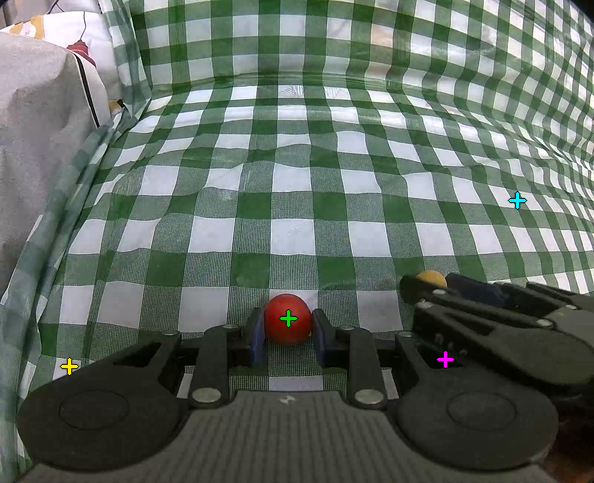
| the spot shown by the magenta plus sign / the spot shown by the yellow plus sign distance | 0.222 meters |
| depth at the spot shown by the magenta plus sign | 0.075 meters |
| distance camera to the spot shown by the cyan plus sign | 0.244 meters |
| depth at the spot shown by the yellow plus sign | 0.137 meters |
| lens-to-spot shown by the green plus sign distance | 0.143 meters |
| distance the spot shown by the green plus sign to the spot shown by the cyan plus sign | 0.308 meters |
